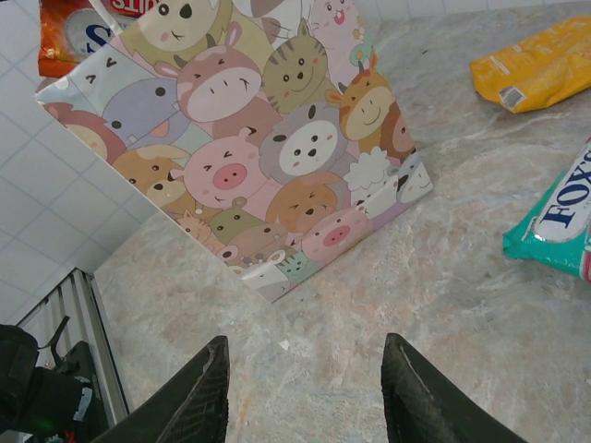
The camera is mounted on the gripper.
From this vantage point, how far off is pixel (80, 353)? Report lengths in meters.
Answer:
0.482
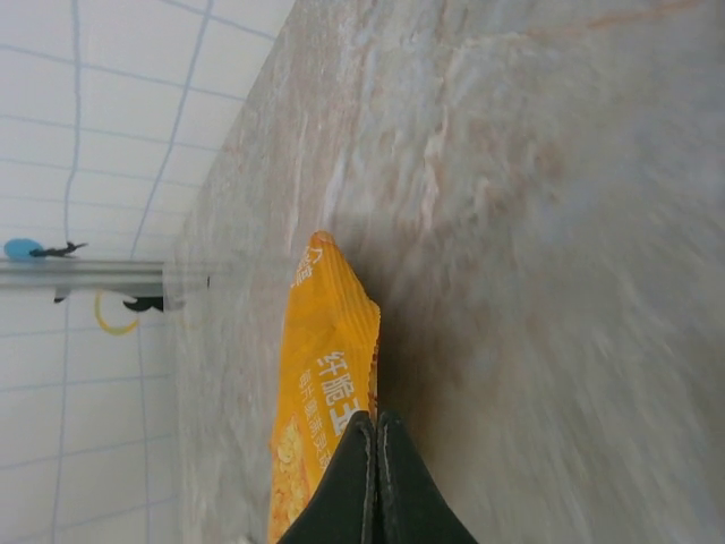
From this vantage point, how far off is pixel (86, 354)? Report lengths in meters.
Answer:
0.616
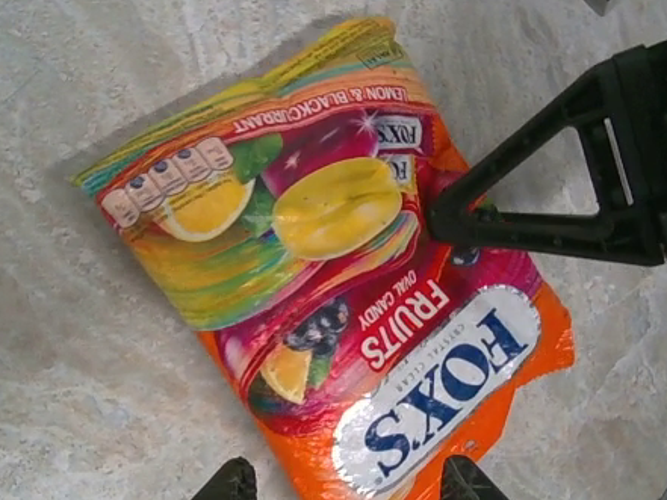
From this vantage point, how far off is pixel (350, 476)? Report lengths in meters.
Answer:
0.188
